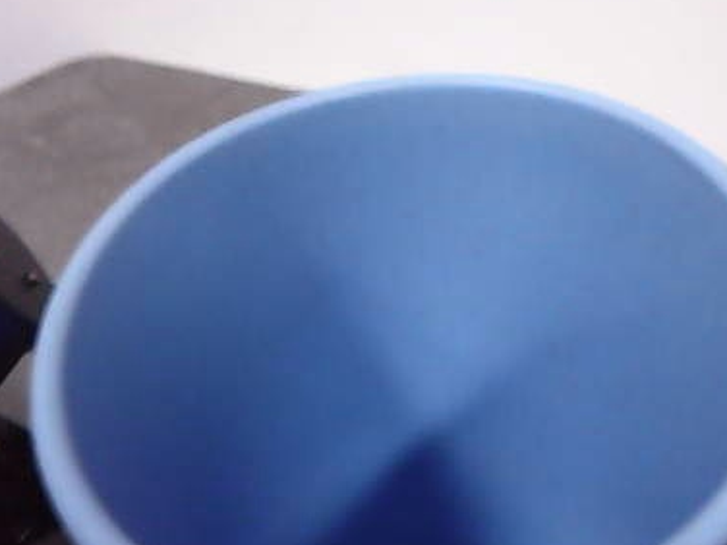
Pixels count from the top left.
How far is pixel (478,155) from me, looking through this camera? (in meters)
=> 0.114 m
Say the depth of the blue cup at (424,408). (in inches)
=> 5.5 in
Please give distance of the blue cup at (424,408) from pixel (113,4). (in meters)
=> 0.951 m
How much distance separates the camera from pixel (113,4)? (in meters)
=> 0.993 m
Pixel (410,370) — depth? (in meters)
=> 0.136 m
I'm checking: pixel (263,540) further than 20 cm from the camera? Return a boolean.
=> false
